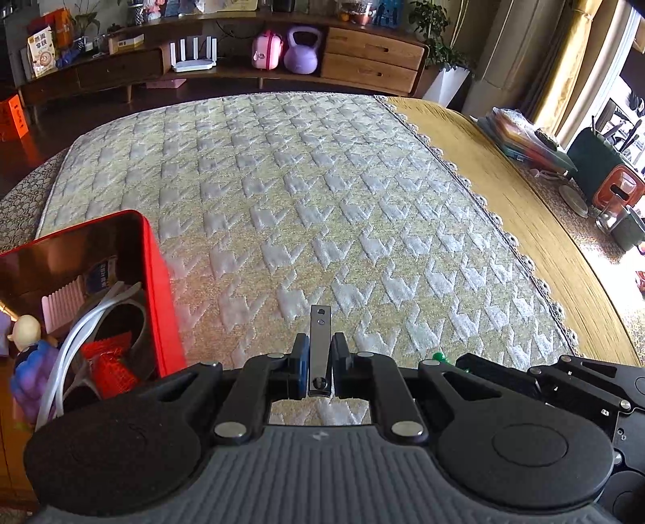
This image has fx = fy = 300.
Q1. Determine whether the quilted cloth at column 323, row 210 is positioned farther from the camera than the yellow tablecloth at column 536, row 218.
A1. No.

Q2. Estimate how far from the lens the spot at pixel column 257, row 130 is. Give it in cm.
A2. 35.5 centimeters.

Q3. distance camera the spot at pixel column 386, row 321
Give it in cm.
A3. 22.5 centimeters.

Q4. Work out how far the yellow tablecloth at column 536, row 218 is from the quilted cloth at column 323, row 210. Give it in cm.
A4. 32.5 centimeters.

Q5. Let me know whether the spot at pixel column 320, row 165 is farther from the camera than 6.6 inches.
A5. Yes.

